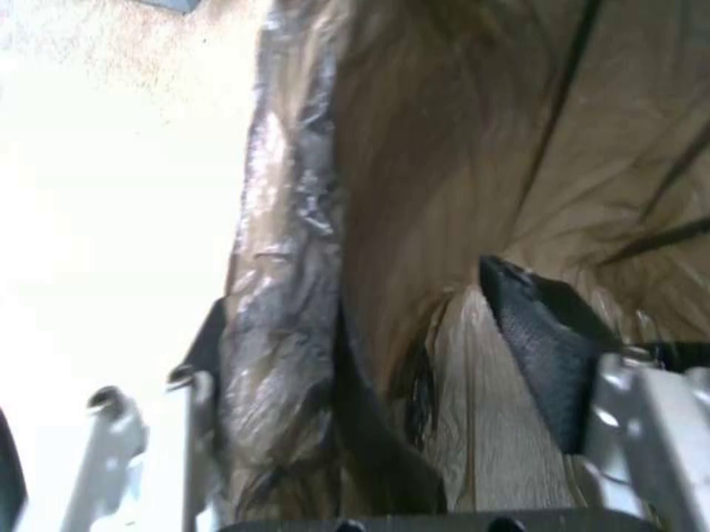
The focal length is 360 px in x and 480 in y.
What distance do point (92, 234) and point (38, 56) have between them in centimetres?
25.1

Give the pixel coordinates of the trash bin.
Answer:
(296, 222)

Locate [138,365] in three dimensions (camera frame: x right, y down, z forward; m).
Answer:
(-0.199, 0.064, 0.335)

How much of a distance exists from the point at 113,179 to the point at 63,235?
6.6 centimetres

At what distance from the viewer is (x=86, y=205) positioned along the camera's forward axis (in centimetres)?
39.4

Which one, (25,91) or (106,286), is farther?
(25,91)

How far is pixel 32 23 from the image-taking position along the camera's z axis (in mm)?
502

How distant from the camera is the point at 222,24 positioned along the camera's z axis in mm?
465

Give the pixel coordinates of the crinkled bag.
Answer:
[458,148]

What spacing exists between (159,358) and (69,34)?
0.392 m

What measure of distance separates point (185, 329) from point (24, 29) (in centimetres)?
44.5

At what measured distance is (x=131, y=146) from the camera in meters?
0.413

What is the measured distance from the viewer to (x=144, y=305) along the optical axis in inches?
13.88

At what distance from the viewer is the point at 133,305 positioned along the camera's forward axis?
353mm

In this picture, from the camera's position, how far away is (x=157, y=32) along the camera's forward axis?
472mm

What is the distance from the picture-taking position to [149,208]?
1.263 ft

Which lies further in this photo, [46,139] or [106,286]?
[46,139]

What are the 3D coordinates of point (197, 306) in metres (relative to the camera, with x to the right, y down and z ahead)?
(-0.151, 0.025, 0.351)
